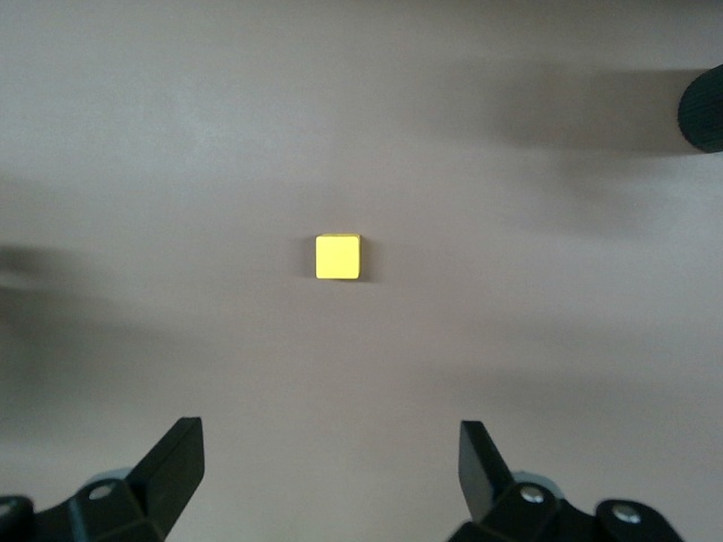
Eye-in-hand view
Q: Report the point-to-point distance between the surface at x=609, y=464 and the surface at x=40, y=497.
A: distance from the surface at x=609, y=464 to the surface at x=40, y=497 is roughly 80.9 cm
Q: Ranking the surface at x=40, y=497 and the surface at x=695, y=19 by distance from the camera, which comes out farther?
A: Between the surface at x=40, y=497 and the surface at x=695, y=19, the greater distance from the camera belongs to the surface at x=40, y=497.
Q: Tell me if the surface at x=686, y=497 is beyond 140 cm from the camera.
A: no
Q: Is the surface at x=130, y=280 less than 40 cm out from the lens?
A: no
